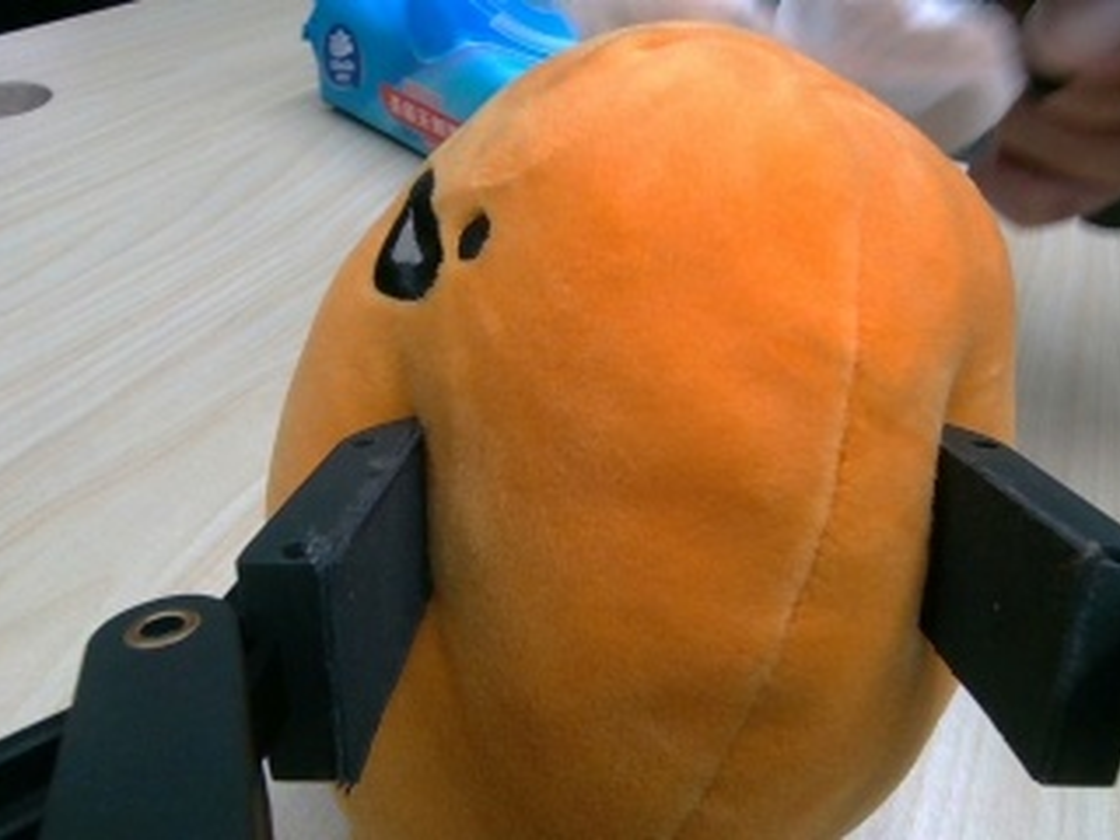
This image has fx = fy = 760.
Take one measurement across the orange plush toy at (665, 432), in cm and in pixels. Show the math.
Physical size ≈ 9.7 cm
Edges: (281, 432), (1009, 432)
Size in pixels = 1009 - 281 = 728 px
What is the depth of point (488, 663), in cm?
8.0
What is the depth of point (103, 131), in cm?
34.8
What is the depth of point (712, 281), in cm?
7.3
